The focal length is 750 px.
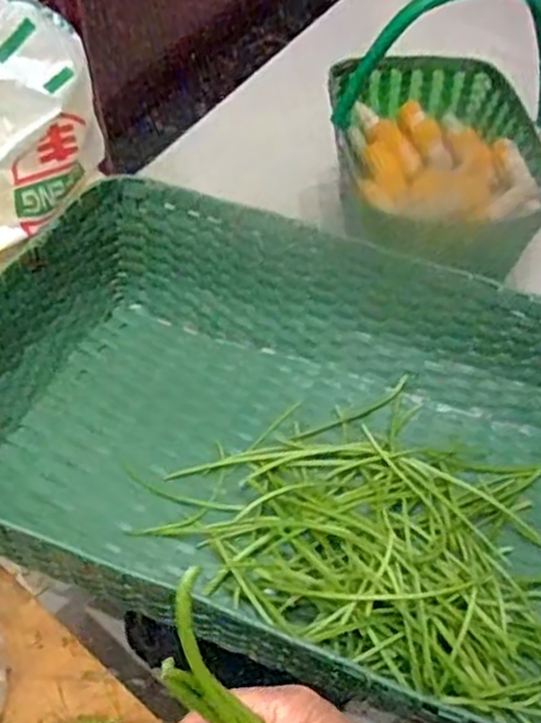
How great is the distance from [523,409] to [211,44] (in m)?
1.020

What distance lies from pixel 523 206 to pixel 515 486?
0.405m

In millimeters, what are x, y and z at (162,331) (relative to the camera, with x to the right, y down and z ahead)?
(-123, -25, 882)

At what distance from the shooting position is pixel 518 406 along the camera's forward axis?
2.655 feet

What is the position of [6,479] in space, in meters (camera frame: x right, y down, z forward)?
(-0.247, 0.115, 0.698)

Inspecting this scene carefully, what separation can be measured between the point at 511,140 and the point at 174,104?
2.025ft

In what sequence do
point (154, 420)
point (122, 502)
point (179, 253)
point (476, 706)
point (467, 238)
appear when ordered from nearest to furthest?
point (476, 706), point (122, 502), point (154, 420), point (179, 253), point (467, 238)

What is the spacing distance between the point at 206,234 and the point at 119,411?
0.217 meters

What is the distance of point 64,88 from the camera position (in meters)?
0.786

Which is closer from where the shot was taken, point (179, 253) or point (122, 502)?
point (122, 502)

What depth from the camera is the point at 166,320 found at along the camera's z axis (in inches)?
35.06

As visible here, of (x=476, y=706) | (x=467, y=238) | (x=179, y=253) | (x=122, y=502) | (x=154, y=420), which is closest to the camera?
(x=476, y=706)

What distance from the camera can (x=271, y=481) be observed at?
0.708 metres

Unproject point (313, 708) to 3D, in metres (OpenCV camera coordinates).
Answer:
(0.020, 0.165, 0.329)

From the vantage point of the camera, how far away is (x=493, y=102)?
3.890ft

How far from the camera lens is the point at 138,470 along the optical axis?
2.378ft

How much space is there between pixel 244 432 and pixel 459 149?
624 millimetres

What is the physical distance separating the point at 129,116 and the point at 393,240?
1.880ft

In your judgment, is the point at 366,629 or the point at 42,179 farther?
the point at 42,179

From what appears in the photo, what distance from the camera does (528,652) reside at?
61.3 centimetres

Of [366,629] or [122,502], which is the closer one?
[366,629]

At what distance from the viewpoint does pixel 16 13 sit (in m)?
0.774

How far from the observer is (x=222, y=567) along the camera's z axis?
2.104 ft
